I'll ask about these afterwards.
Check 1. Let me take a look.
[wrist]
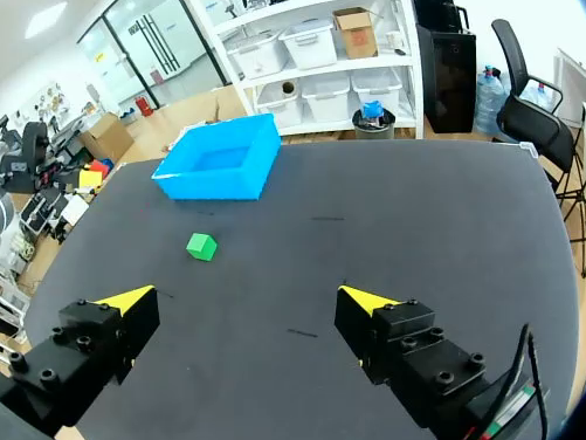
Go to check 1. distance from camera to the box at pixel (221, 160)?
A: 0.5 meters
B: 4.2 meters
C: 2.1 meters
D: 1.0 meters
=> A: 0.5 meters
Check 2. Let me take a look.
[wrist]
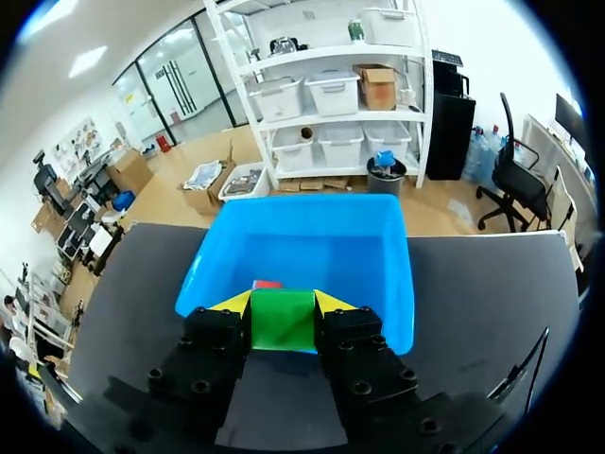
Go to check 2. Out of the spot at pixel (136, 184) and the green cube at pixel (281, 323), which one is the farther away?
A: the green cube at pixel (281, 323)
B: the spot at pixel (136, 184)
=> B: the spot at pixel (136, 184)
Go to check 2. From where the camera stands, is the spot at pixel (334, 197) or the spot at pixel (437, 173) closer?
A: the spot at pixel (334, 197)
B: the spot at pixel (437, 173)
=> A: the spot at pixel (334, 197)
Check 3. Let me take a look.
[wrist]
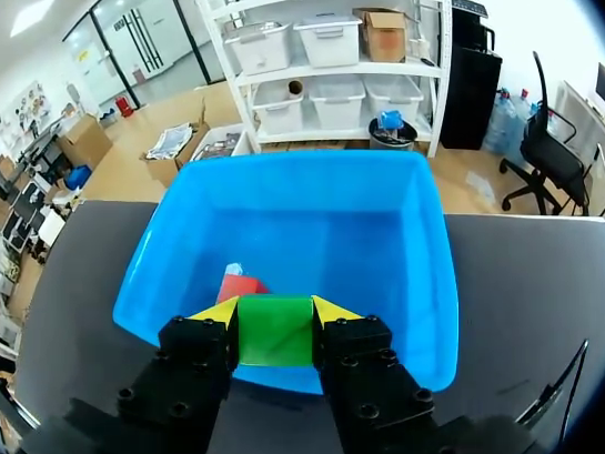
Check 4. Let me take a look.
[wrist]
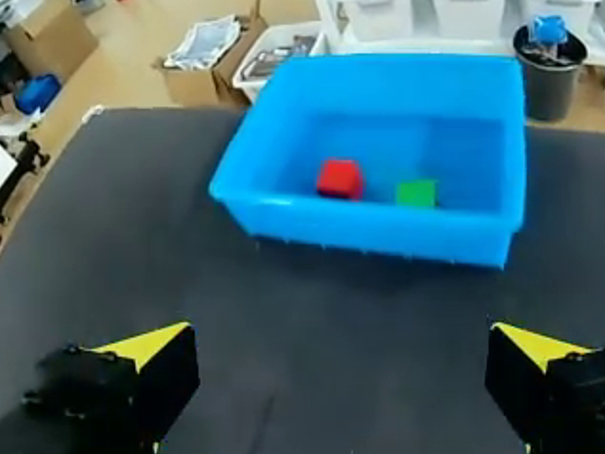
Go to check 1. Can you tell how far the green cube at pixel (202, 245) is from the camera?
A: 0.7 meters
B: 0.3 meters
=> B: 0.3 meters
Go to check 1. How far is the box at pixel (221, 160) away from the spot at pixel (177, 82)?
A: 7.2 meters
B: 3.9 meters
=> B: 3.9 meters
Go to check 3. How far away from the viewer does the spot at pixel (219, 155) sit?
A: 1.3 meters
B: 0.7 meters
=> A: 1.3 meters
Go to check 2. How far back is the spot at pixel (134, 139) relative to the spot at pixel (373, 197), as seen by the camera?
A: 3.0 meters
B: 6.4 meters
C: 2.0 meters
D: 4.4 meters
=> A: 3.0 meters
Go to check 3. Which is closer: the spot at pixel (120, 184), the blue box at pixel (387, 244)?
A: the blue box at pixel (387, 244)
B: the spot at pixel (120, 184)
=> A: the blue box at pixel (387, 244)
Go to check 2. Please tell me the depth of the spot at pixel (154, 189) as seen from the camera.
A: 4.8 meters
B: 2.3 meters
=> B: 2.3 meters
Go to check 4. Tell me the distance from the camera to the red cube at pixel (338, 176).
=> 0.3 meters
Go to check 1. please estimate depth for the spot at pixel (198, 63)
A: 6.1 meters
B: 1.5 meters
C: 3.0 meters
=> C: 3.0 meters
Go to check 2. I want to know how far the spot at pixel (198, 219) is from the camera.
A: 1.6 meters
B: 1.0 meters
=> A: 1.6 meters
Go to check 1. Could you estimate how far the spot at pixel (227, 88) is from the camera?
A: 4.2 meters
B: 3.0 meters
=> B: 3.0 meters
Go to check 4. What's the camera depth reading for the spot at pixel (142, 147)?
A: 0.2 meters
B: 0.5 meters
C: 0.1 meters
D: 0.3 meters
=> B: 0.5 meters
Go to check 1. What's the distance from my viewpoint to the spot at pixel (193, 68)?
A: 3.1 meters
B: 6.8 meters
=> A: 3.1 meters
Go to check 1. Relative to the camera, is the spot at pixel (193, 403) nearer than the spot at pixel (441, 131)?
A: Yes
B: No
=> A: Yes
